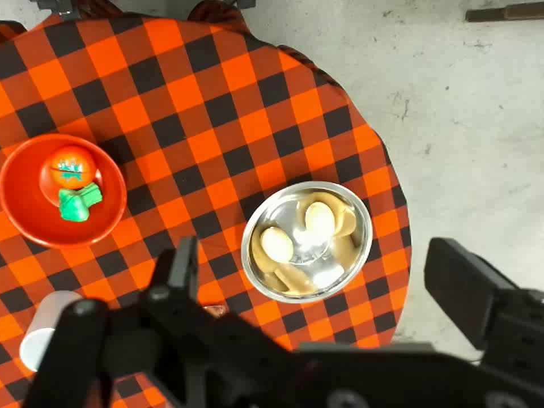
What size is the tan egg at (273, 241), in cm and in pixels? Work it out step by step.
True size ≈ 6.2 cm
Edge pixels: (264, 230), (289, 260)
Size in the image = sqrt((289 - 264)^2 + (260 - 230)^2) = 39 px
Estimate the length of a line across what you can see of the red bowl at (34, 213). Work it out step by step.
True size ≈ 16.1 cm
Edge pixels: (18, 147), (106, 235)
Size in the image = sqrt((106 - 18)^2 + (235 - 147)^2) = 124 px
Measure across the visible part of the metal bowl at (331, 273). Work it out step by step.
True size ≈ 20.8 cm
Edge pixels: (258, 290), (354, 193)
Size in the image = sqrt((354 - 258)^2 + (290 - 193)^2) = 136 px
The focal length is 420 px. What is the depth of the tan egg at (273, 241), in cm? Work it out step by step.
Depth = focal length * true size / size in the image = 420 * 6.2 / 39 = 66.8 cm
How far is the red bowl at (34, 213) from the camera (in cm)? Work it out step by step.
Depth = focal length * true size / size in the image = 420 * 16.1 / 124 = 54.5 cm
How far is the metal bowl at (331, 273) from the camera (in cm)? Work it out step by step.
Depth = focal length * true size / size in the image = 420 * 20.8 / 136 = 64.2 cm
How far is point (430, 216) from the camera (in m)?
1.649
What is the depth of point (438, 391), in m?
0.085
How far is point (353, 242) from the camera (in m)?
0.684
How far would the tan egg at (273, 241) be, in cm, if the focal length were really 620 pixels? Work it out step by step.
Depth = focal length * true size / size in the image = 620 * 6.2 / 39 = 98.6 cm
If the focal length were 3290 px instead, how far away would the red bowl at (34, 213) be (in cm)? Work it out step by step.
Depth = focal length * true size / size in the image = 3290 * 16.1 / 124 = 427.2 cm
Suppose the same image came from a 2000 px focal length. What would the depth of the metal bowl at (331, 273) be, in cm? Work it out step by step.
Depth = focal length * true size / size in the image = 2000 * 20.8 / 136 = 305.9 cm
